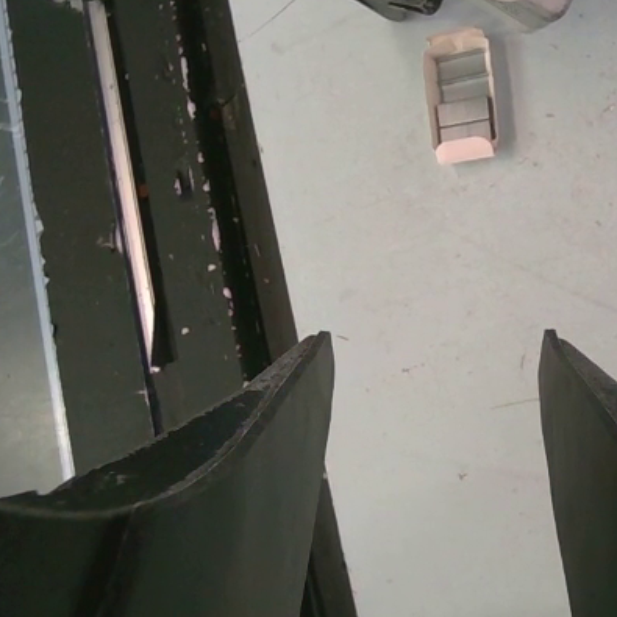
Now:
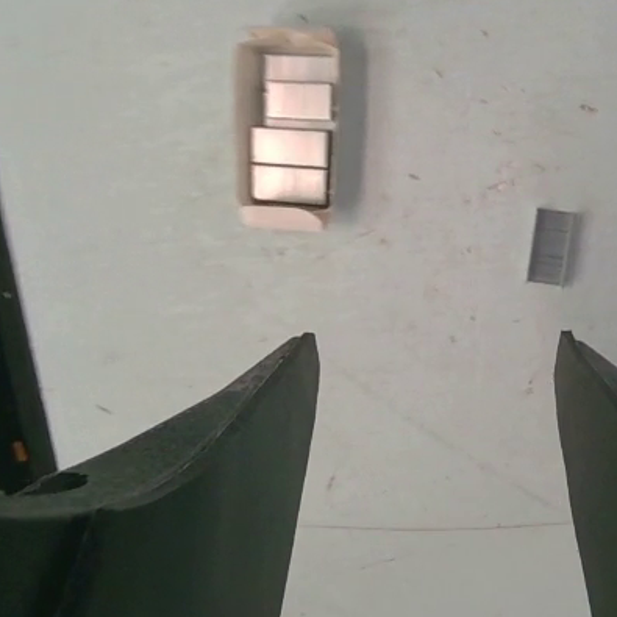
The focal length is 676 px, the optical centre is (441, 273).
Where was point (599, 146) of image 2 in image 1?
out of view
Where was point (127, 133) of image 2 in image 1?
[352, 134]
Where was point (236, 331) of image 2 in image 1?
[437, 254]
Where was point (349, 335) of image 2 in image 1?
[520, 238]
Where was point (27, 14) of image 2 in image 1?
[287, 78]
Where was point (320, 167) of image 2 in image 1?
[485, 119]
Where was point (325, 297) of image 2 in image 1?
[499, 214]
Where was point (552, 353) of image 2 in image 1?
out of view
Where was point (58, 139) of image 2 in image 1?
[307, 149]
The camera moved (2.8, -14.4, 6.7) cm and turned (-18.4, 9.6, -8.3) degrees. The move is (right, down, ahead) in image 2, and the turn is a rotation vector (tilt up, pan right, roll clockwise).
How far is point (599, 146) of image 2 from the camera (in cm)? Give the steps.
Match in image 1: out of view, so can't triangulate
Depth by eye ~ 22.6 cm
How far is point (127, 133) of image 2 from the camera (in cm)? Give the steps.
Match in image 1: (352, 134)
Lens distortion: small
Corrected for the turn = (352, 134) rotated by (18.4, -9.6, 8.3) degrees = (254, -152)
Disparity in y = -152 - 133 = -285 px
Pixels from centre = -152 - 273 = -425 px
Depth = (focal length * move down - pixels from centre * move ahead) / disparity = (676 * (-14.4) - (-425) * 6.7) / (-285) = (-9734.4 - (-2847.5)) / (-285) = -6886.9 / (-285) = 24.2 cm
